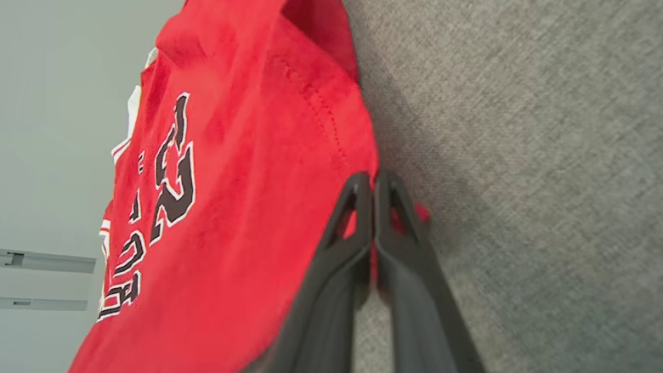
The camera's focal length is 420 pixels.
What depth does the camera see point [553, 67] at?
8.7 centimeters
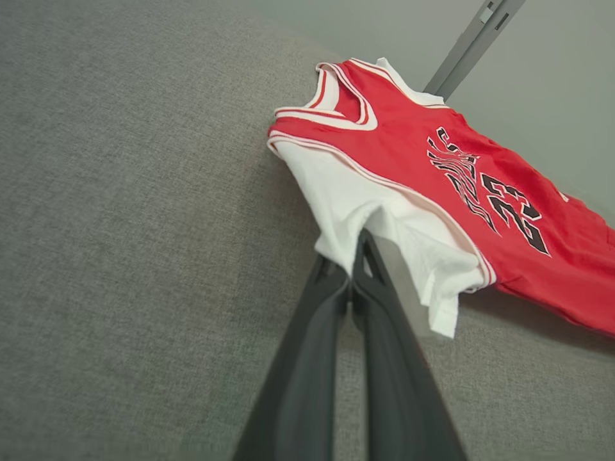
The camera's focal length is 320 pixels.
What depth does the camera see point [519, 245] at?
22.2 centimeters
